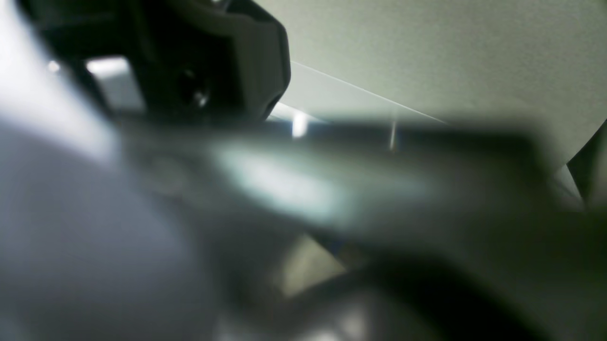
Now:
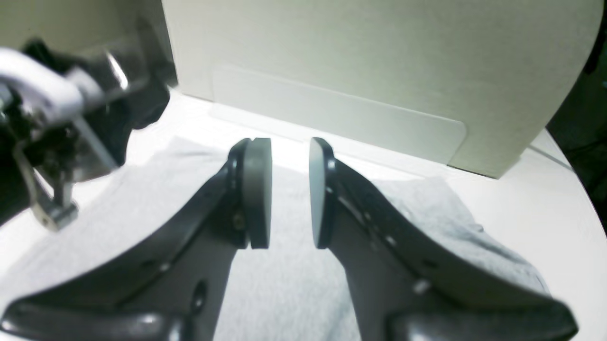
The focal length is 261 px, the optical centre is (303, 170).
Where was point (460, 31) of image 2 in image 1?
[498, 16]
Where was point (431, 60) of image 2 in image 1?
[459, 46]
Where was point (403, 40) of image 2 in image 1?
[432, 20]
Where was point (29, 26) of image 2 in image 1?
out of view
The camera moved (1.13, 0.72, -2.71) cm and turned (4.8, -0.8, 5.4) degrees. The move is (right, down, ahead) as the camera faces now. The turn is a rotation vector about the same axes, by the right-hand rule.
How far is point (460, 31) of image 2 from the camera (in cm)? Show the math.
Match in image 1: (498, 16)
Lens distortion: small
With the camera's turn undone = (498, 16) rotated by (-4.8, 0.8, -5.4) degrees = (481, 26)
Parallax in x = 481 - 460 = 21 px
Pixels from centre = 481 - 303 = 178 px
Depth = (focal length * move right - pixels from centre * move ahead) / parallax = (261 * 1.13 - 178 * (-2.71)) / 21 = (294.93 - (-482.38)) / 21 = 777.31 / 21 = 37.0 cm
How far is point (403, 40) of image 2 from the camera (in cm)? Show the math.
Match in image 1: (432, 20)
Lens distortion: small
With the camera's turn undone = (432, 20) rotated by (-4.8, 0.8, -5.4) degrees = (418, 36)
Parallax in x = 418 - 403 = 15 px
Pixels from centre = 418 - 303 = 115 px
Depth = (focal length * move right - pixels from centre * move ahead) / parallax = (261 * 1.13 - 115 * (-2.71)) / 15 = (294.93 - (-311.65)) / 15 = 606.58 / 15 = 40.4 cm
